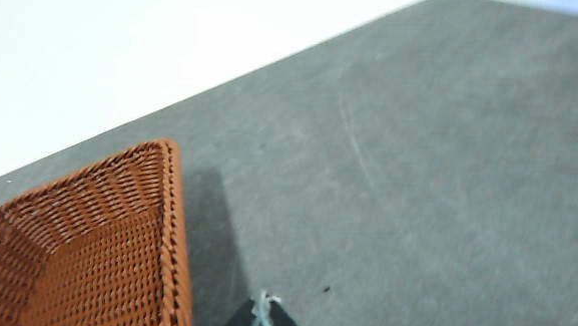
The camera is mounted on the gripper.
With respect to the gripper, is the basket located at (67, 273) located on the left or on the right?
Answer:
left
gripper pushed 10 cm where it points... still short of the basket located at (67, 273)? Answer yes or no.
Answer:
yes
